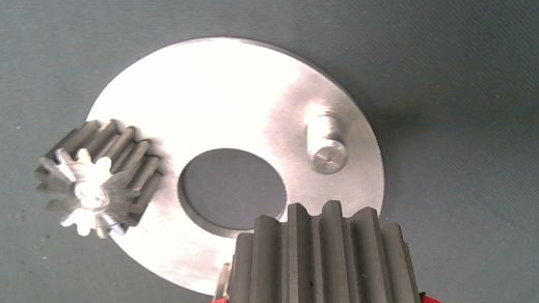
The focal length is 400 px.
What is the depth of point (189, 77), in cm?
15.2
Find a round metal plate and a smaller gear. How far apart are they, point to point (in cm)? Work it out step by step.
Round metal plate: pixel (201, 95), depth ≈ 15.6 cm
Smaller gear: pixel (105, 174), depth ≈ 14.5 cm
Difference across the image ≈ 4.6 cm
Depth difference = 15.6 − 14.5 = 1.1 cm
Total distance = √(difference across the image² + depth difference²) = √(4.6² + 1.1²) = 4.7 cm
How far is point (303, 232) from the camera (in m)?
0.083
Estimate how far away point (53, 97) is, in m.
0.163
